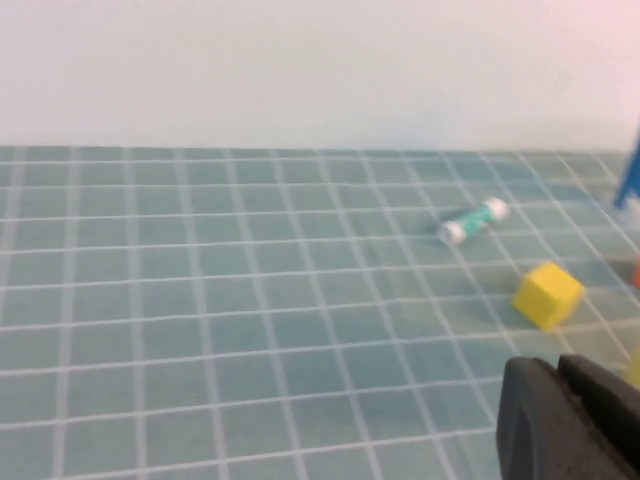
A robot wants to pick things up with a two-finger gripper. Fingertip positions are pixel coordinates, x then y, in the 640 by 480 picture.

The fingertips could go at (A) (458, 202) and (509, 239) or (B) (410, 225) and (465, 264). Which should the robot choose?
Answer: A

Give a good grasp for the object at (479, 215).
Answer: [[458, 215], [488, 238]]

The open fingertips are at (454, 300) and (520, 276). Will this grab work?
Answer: No

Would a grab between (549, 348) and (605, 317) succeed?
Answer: No

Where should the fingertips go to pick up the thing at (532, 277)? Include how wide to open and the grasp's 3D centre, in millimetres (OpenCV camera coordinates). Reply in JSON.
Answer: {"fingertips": [[513, 280], [575, 330]], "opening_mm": 65, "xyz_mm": [186, 48, 514]}

